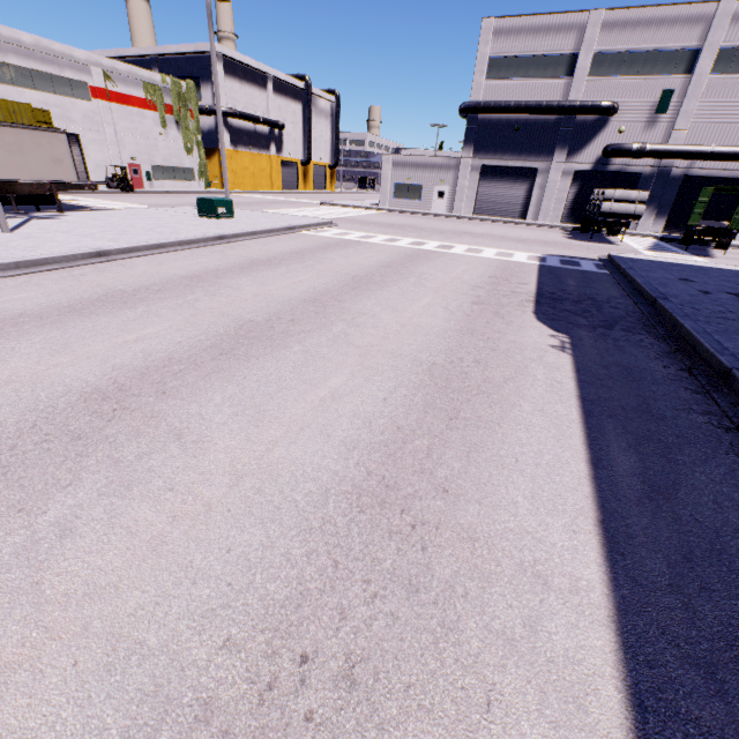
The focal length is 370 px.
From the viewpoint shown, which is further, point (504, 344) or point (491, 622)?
point (504, 344)

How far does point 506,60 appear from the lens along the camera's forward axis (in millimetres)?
31203

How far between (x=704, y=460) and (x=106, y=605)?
600 centimetres

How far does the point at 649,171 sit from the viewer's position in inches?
1193

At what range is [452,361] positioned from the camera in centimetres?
629

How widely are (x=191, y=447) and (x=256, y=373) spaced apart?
174 centimetres

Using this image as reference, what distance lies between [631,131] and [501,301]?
31.7 m

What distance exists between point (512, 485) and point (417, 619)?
5.68ft

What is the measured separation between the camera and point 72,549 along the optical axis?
2.82 m

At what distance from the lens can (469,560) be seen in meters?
2.96

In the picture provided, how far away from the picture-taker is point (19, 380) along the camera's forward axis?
489 centimetres

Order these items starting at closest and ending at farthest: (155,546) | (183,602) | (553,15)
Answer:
(183,602) → (155,546) → (553,15)

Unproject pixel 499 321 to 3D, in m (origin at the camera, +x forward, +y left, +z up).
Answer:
(8.38, -2.95, 1.09)

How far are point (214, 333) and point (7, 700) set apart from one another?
539cm

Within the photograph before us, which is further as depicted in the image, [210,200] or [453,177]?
[453,177]

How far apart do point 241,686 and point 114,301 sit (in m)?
8.11

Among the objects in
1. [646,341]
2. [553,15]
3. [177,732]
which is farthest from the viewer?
[553,15]

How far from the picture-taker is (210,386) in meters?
5.07

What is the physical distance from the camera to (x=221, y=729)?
197 cm

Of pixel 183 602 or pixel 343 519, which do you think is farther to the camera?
pixel 343 519

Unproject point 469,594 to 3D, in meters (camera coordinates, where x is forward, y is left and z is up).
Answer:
(2.71, -0.73, -1.65)

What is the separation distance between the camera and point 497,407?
16.6 feet

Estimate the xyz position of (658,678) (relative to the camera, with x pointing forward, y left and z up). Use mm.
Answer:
(2311, -1809, -1931)
